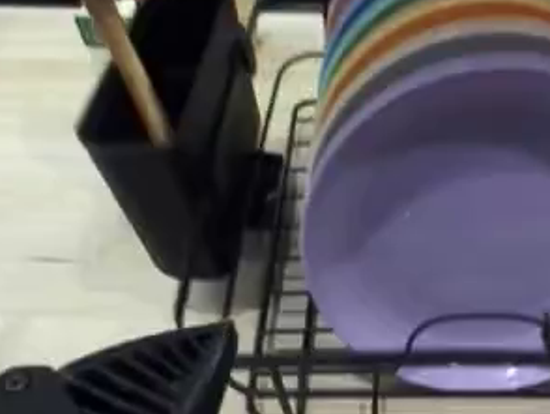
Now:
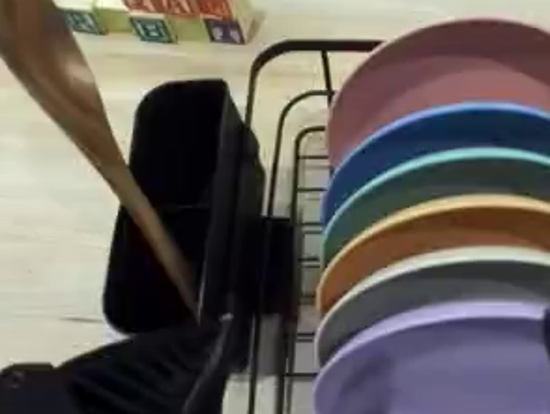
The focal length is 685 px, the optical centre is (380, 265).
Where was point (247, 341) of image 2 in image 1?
[232, 247]
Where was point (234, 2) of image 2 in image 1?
[242, 2]
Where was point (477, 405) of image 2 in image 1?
[490, 287]
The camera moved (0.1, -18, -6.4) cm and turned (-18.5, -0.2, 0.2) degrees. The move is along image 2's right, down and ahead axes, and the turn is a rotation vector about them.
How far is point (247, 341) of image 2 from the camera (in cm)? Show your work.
In image 1: (232, 247)
Lens distortion: small
With the camera's turn undone = (232, 247) rotated by (18.5, 0.2, -0.2) degrees = (225, 16)
Disparity in y = 16 - 341 = -325 px
Pixels from centre = 16 - 265 = -249 px
Depth = (focal length × move down - pixels from centre × move ahead) / disparity = (685 × (-18) - (-249) × (-6.4)) / (-325) = (-12330 - 1593.6) / (-325) = -13923.6 / (-325) = 42.8 cm
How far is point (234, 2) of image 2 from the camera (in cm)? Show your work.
In image 1: (242, 2)
Lens distortion: small
With the camera's turn undone = (242, 2) rotated by (18.5, 0.2, -0.2) degrees = (214, -299)
Disparity in y = -299 - 2 = -301 px
Pixels from centre = -299 - 265 = -564 px
Depth = (focal length × move down - pixels from centre × move ahead) / disparity = (685 × (-18) - (-564) × (-6.4)) / (-301) = (-12330 - 3609.6) / (-301) = -15939.6 / (-301) = 53.0 cm
